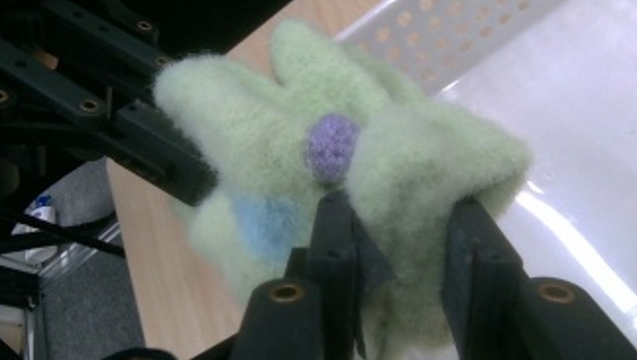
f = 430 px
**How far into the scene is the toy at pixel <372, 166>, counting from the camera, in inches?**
Approximately 3.4 in

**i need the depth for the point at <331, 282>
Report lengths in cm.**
Approximately 7.2 cm

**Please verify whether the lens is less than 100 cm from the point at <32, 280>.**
No

